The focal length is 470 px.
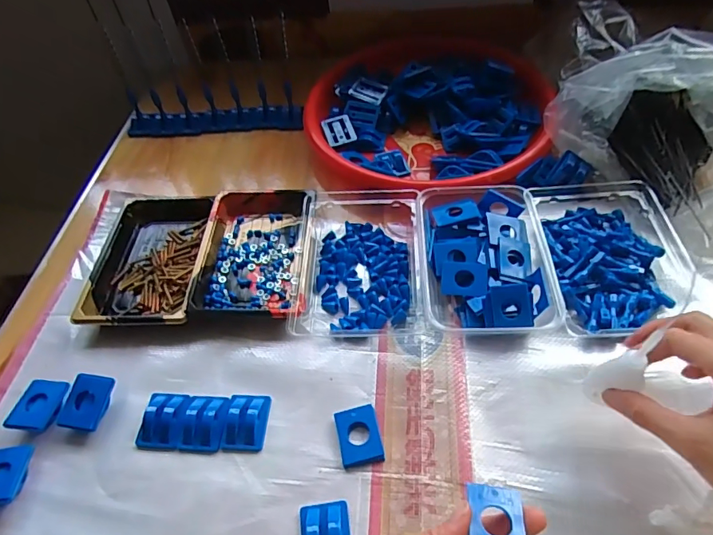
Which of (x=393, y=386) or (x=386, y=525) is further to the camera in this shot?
(x=393, y=386)

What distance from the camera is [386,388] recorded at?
0.394 metres

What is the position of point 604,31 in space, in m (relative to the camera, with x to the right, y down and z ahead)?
(0.273, -0.259, 0.519)

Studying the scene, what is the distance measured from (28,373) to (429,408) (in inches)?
14.05

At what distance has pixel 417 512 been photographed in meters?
0.333

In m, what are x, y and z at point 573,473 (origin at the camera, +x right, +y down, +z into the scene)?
(0.158, 0.149, 0.343)

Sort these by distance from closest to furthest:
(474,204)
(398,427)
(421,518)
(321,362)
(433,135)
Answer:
(421,518) → (398,427) → (321,362) → (474,204) → (433,135)

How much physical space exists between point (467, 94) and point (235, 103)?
11.91 inches

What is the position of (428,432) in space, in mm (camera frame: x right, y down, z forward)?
(56, 128, 367)

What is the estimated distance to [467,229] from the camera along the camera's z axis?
465 mm

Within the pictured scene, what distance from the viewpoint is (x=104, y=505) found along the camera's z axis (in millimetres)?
354

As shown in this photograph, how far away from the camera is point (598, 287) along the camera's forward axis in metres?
0.425

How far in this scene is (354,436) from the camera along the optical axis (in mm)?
372

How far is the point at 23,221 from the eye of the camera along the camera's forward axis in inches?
43.05

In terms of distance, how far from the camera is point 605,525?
1.057 ft

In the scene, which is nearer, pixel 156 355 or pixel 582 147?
pixel 156 355

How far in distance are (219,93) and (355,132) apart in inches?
7.68

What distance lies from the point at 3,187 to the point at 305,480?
1.108 m

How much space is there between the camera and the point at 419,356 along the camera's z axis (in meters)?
0.410

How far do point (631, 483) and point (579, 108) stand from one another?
377mm

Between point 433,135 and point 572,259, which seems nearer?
point 572,259

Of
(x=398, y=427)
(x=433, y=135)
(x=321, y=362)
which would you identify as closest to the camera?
(x=398, y=427)

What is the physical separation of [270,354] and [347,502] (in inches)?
5.53
